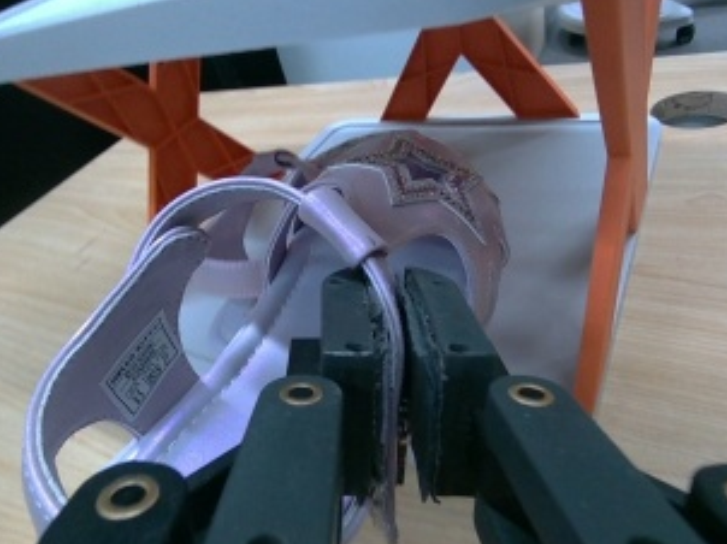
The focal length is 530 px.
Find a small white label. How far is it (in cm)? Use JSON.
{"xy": [143, 367], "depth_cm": 15.4}
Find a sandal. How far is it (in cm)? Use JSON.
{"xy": [391, 208], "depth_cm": 13.7}
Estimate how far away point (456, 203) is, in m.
0.15
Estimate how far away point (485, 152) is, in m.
0.34
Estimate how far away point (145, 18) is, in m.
0.11
